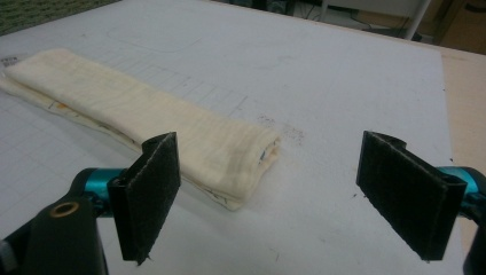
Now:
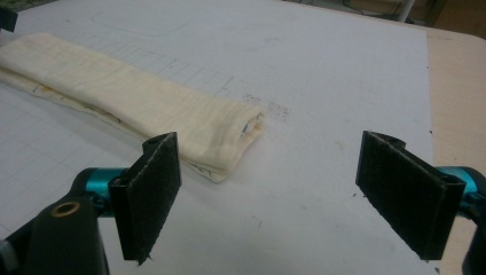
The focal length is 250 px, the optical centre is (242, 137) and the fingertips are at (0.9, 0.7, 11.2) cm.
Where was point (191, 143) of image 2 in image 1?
[207, 169]
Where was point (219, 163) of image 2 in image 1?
[236, 192]
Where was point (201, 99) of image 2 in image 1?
[216, 120]
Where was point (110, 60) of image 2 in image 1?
[125, 77]
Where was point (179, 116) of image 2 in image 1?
[194, 139]
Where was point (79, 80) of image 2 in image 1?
[95, 99]
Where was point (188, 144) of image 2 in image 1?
[204, 170]
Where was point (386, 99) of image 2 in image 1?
[403, 123]
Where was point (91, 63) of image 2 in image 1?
[106, 80]
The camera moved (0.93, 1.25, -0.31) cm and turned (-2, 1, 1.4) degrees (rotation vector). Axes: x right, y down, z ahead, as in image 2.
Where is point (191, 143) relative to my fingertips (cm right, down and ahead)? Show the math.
Match in image 1: (207, 169)
Lens distortion: small
Corrected for the turn = (207, 169) rotated by (2, -1, -1.4) degrees = (203, 161)
Parallax in y = 161 - 143 = 18 px
Pixels from centre = 161 - 137 = 24 px
Depth = (focal length * move down - pixels from centre * move ahead) / parallax = (250 * 1.25 - 24 * (-0.31)) / 18 = (312.5 - (-7.44)) / 18 = 319.94 / 18 = 17.8 cm
Right of the camera = (x - centre x) * depth / focal length = (191 - 242) * 17.8 / 250 = -3.6 cm
Down from the camera = (y - centre y) * depth / focal length = (143 - 137) * 17.8 / 250 = 0.4 cm
From the fingertips = (right, down, depth) - fingertips = (-3.6, 0.4, 17.8) - (0.9, 0.7, 11.2) = (-4.5, -0.3, 6.6) cm
Would closing now pinch that exact spot? no
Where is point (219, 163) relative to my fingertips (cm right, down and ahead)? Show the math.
Match in image 1: (236, 192)
Lens distortion: small
Corrected for the turn = (236, 192) rotated by (2, -1, -1.4) degrees = (233, 183)
Parallax in y = 183 - 163 = 20 px
Pixels from centre = 183 - 137 = 46 px
Depth = (focal length * move down - pixels from centre * move ahead) / parallax = (250 * 1.25 - 46 * (-0.31)) / 20 = (312.5 - (-14.26)) / 20 = 326.76 / 20 = 16.3 cm
Right of the camera = (x - centre x) * depth / focal length = (219 - 242) * 16.3 / 250 = -1.5 cm
Down from the camera = (y - centre y) * depth / focal length = (163 - 137) * 16.3 / 250 = 1.7 cm
From the fingertips = (right, down, depth) - fingertips = (-1.5, 1.7, 16.3) - (0.9, 0.7, 11.2) = (-2.4, 1.0, 5.1) cm
Would closing now pinch that exact spot? no
